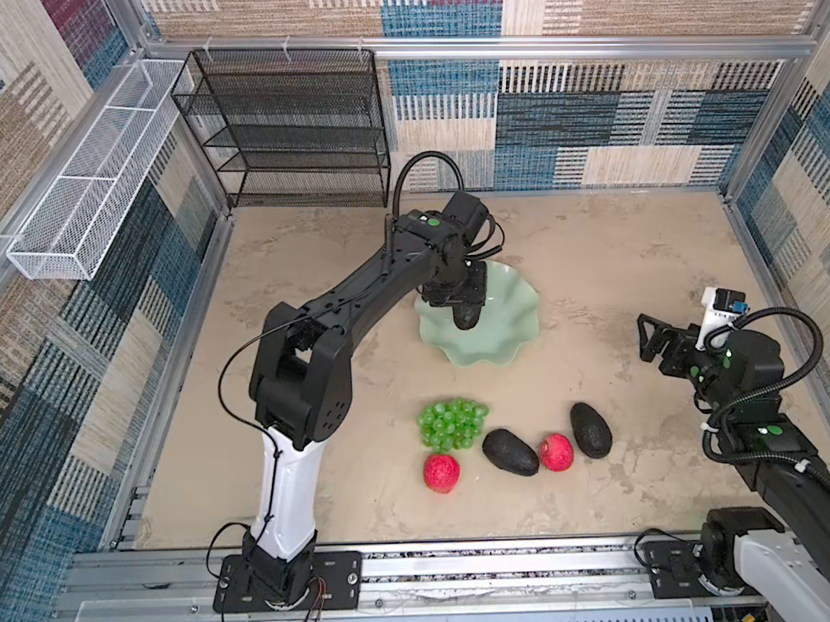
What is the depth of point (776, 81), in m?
1.056
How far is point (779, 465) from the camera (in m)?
0.568
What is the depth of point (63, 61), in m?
0.779
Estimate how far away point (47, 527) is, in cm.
73.1
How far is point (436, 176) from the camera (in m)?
1.231
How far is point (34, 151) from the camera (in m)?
0.723
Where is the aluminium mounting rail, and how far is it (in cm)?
(579, 574), 76.9 cm
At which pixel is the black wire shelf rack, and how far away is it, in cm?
(304, 126), 112.3 cm
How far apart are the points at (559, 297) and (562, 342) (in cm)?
9.7
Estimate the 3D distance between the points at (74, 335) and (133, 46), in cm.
50.5
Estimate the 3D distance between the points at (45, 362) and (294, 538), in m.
0.434
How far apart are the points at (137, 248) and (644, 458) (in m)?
0.937
